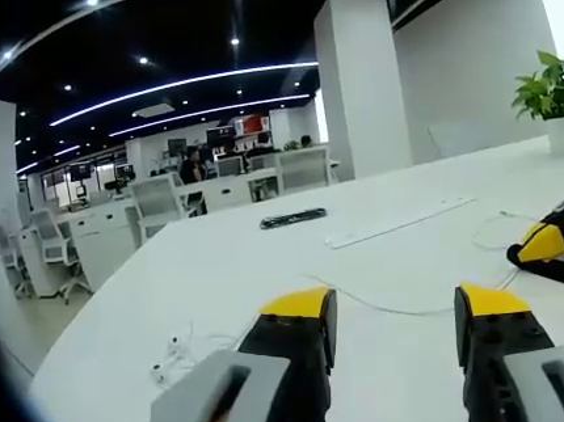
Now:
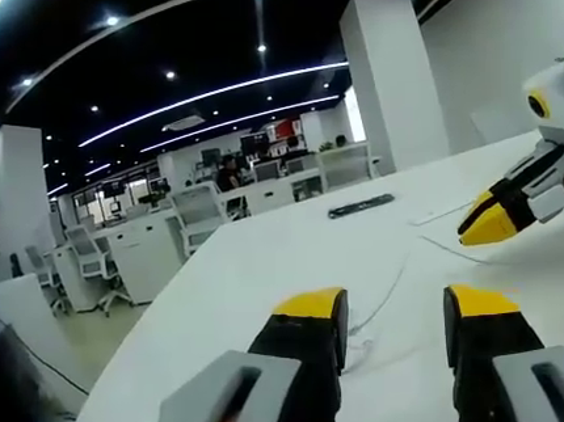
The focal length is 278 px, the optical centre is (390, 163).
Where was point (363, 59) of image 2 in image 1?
[333, 61]
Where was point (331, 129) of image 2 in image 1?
[298, 128]
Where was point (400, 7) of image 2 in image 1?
[376, 11]
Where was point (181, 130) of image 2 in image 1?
[150, 117]
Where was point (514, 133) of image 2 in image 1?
[473, 148]
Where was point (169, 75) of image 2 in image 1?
[143, 61]
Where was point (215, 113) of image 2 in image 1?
[185, 102]
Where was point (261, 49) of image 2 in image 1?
[235, 42]
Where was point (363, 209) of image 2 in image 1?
[295, 221]
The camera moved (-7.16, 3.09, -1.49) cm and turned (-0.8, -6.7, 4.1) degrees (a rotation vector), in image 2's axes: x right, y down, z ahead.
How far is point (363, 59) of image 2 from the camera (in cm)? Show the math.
Same point in image 1: (333, 61)
Lens distortion: too large to triangulate
Depth ≈ 276.4 cm
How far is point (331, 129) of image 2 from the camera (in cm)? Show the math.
Same point in image 1: (298, 128)
Lens distortion: small
Corrected for the turn = (298, 128) rotated by (0.8, 6.7, -4.1) degrees = (330, 131)
Shift in y = 131 - 129 = 2 px, too small to triangulate
Depth ≈ 504.9 cm
